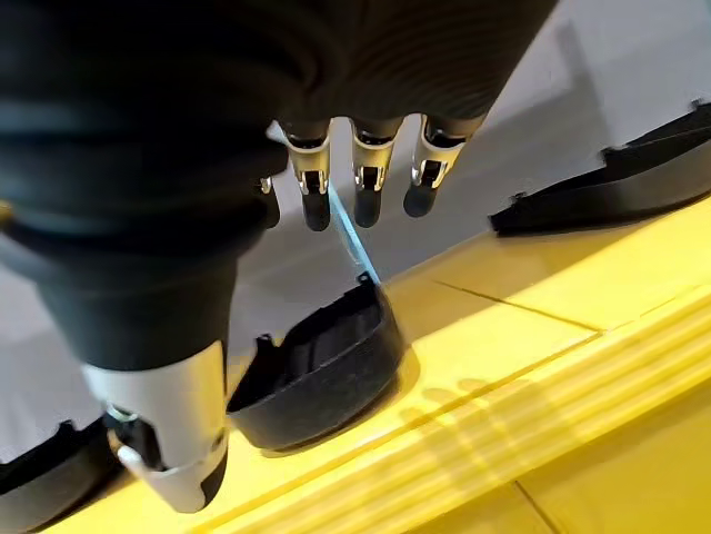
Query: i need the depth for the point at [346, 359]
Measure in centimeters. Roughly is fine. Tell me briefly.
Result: From the lens, the point at [346, 359] is about 20 centimeters away.
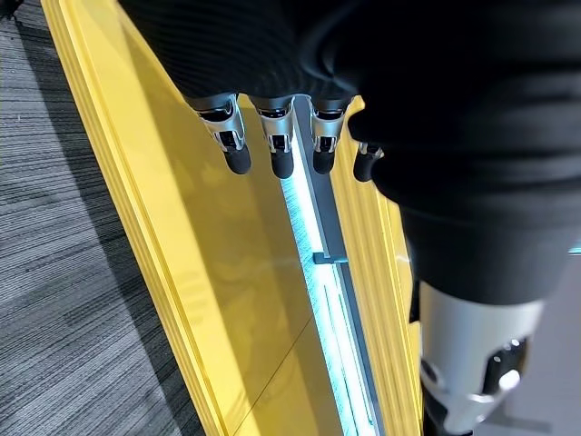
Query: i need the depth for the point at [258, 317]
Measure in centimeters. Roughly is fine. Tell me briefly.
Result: From the lens, the point at [258, 317] is about 65 centimeters away.
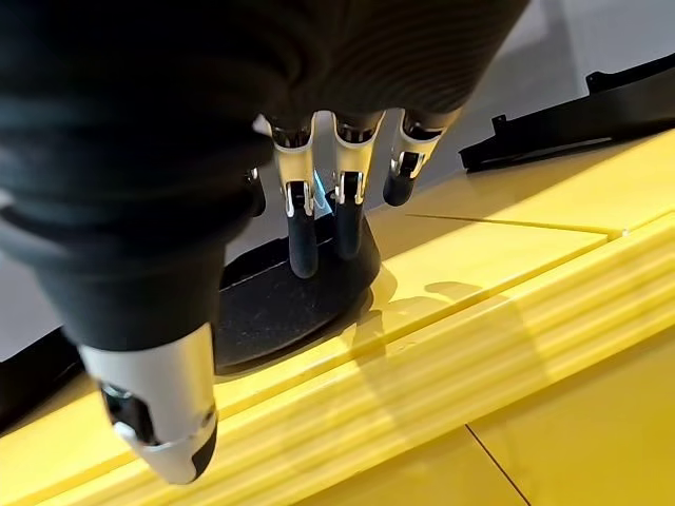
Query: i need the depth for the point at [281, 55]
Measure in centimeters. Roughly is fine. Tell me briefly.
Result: From the lens, the point at [281, 55] is about 5 centimeters away.
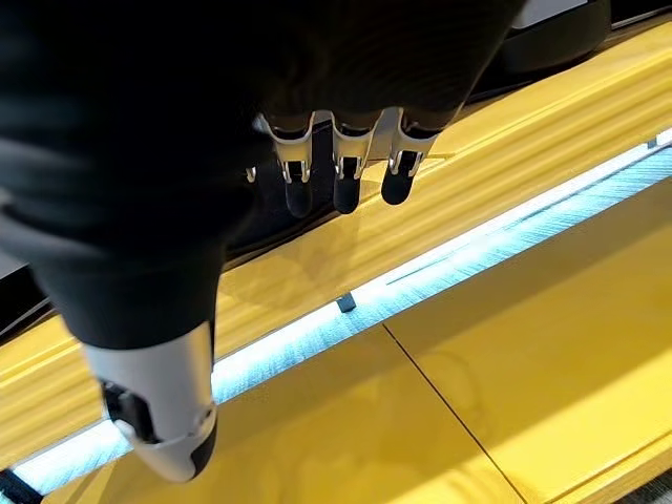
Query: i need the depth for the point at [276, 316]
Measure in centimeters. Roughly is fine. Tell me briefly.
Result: From the lens, the point at [276, 316] is about 21 centimeters away.
